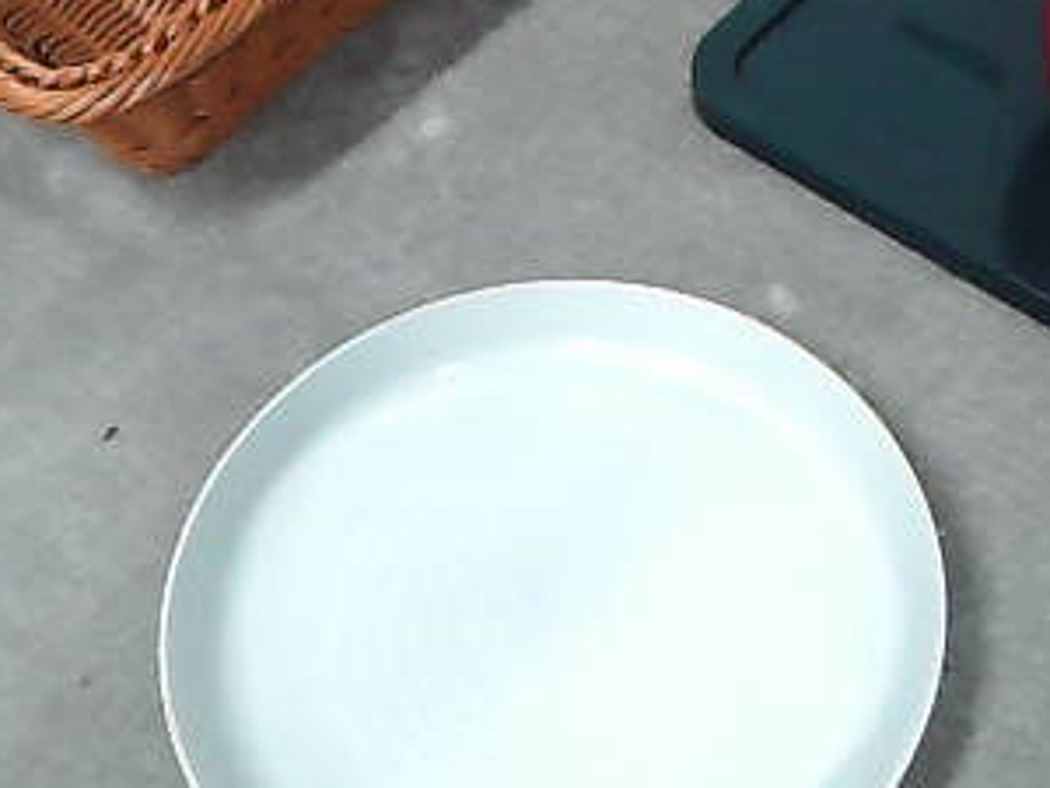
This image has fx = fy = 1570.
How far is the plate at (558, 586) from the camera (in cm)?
37.0
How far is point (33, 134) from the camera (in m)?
0.512
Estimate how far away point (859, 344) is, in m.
0.413
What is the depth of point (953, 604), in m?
0.372
